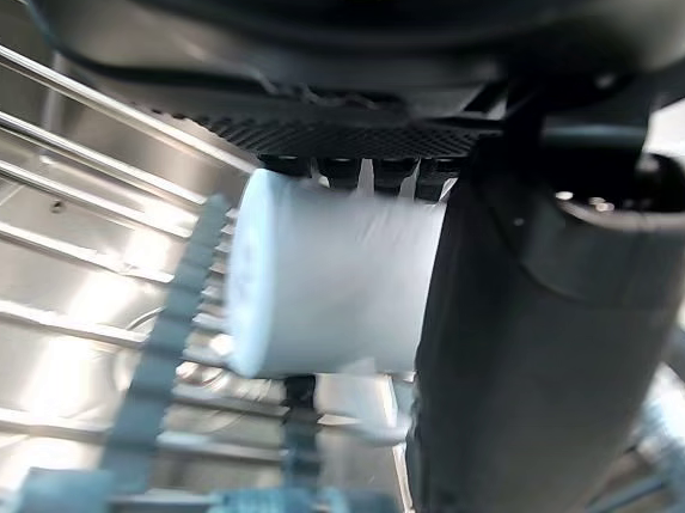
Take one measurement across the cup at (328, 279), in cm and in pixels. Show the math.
Actual size ≈ 5.8 cm
Opposite edges: (311, 374), (344, 193)
Apparent size = √((344 − 311)² + (374 − 193)²) = 184 px
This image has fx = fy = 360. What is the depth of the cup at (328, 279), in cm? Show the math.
Distance = focal length × actual size ÷ apparent size = 360 × 5.8 ÷ 184 = 11.3 cm
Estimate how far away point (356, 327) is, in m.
0.11
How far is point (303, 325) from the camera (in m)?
0.11
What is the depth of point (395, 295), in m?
0.11
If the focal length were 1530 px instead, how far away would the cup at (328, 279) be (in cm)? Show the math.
Distance = focal length × actual size ÷ apparent size = 1530 × 5.8 ÷ 184 = 48.2 cm
